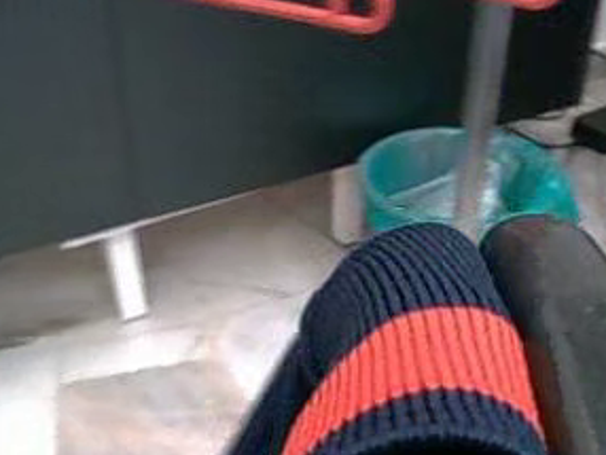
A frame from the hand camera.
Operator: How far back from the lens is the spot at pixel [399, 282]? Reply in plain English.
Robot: From where the picture was taken, the spot at pixel [399, 282] is about 7.1 cm away.
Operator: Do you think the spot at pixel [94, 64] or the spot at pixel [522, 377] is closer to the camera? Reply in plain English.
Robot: Checking the spot at pixel [94, 64] against the spot at pixel [522, 377], the one with less depth is the spot at pixel [522, 377].
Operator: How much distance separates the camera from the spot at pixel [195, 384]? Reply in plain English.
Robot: Looking through the camera, the spot at pixel [195, 384] is about 112.6 cm away.
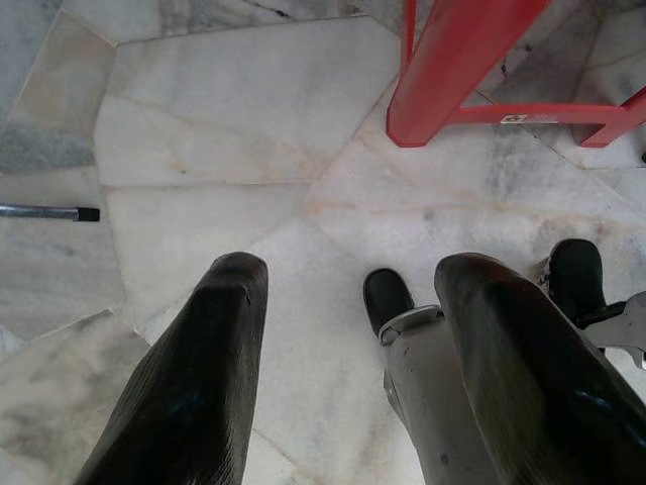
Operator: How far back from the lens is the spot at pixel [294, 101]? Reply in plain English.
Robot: From where the picture was taken, the spot at pixel [294, 101] is about 64.3 cm away.
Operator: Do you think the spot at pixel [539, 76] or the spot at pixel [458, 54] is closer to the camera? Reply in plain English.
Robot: Checking the spot at pixel [539, 76] against the spot at pixel [458, 54], the one with less depth is the spot at pixel [458, 54].
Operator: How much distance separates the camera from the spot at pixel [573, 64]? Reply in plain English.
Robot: Looking through the camera, the spot at pixel [573, 64] is about 62.4 cm away.
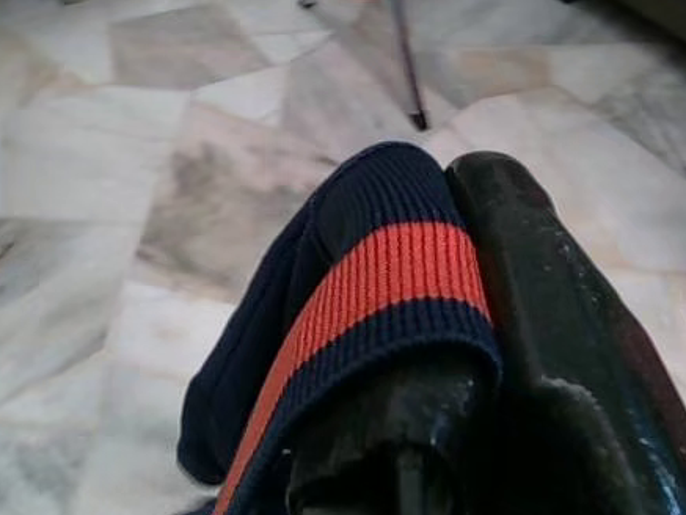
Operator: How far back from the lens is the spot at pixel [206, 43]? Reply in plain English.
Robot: From where the picture was taken, the spot at pixel [206, 43] is about 117.3 cm away.
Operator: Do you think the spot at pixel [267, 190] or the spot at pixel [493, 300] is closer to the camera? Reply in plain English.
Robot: Checking the spot at pixel [267, 190] against the spot at pixel [493, 300], the one with less depth is the spot at pixel [493, 300].
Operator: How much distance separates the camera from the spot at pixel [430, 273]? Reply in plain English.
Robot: Looking through the camera, the spot at pixel [430, 273] is about 6.2 cm away.
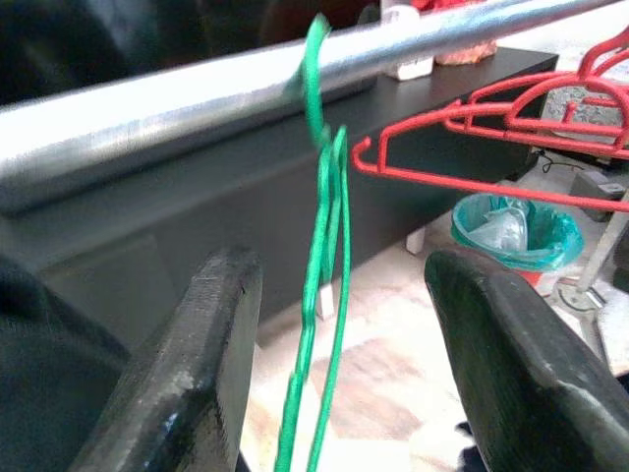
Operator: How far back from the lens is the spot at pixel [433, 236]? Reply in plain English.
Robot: From where the picture was taken, the spot at pixel [433, 236] is about 127.2 cm away.
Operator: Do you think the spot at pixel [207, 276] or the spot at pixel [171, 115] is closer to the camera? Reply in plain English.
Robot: Checking the spot at pixel [207, 276] against the spot at pixel [171, 115], the one with less depth is the spot at pixel [207, 276].
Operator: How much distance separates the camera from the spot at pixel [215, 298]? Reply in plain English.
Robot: Looking through the camera, the spot at pixel [215, 298] is about 6.9 cm away.
